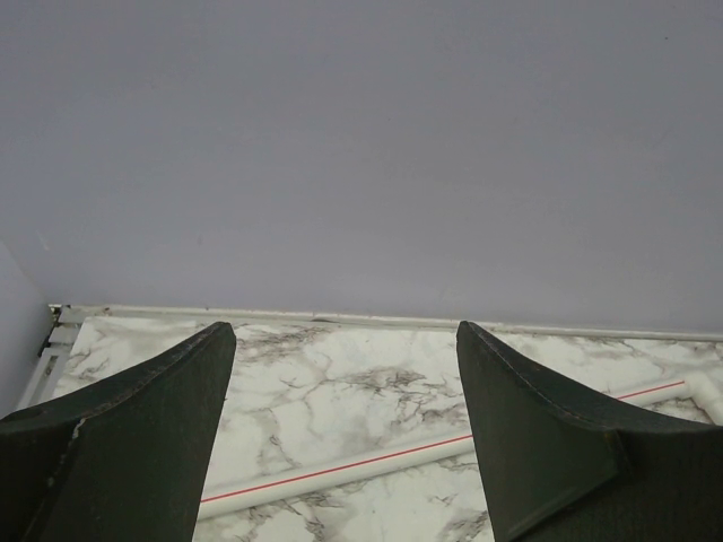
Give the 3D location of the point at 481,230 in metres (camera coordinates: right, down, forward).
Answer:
(0.130, -0.051, 0.494)

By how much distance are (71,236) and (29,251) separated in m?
0.061

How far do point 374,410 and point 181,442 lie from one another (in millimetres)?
447

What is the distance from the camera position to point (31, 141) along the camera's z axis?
39.1cm

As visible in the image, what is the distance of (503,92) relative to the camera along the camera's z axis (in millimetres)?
366

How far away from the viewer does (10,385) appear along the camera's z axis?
0.500 m

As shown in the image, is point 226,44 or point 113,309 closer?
point 226,44

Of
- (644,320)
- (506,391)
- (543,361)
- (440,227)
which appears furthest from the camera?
(644,320)

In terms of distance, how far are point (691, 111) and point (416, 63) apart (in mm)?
251

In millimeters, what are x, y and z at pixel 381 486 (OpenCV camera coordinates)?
(17, 227, 477)

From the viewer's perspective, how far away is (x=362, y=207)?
462mm

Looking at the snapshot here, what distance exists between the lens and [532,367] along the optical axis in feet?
0.332

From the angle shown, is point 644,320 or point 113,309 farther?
point 644,320

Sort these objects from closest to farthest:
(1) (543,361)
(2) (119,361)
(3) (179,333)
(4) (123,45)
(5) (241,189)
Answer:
(4) (123,45), (5) (241,189), (2) (119,361), (3) (179,333), (1) (543,361)

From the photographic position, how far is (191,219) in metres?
0.470

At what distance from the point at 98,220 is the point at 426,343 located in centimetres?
41.9

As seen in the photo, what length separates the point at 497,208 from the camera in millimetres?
468

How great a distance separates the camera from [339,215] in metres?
0.470

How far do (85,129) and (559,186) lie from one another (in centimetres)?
44.8

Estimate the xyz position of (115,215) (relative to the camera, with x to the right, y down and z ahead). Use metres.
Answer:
(-0.262, -0.065, 0.462)

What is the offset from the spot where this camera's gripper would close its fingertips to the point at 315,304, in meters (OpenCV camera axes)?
(-0.059, 0.018, 0.442)

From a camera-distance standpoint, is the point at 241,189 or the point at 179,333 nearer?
the point at 241,189

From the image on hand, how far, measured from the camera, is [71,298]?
1.852 feet

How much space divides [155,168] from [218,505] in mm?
333

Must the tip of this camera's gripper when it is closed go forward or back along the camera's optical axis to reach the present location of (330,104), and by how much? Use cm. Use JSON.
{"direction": "forward", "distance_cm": 22.2}

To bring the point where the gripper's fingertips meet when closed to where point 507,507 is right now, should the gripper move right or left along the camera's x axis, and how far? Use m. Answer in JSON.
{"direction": "right", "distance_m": 0.039}

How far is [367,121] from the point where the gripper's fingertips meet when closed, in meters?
0.281
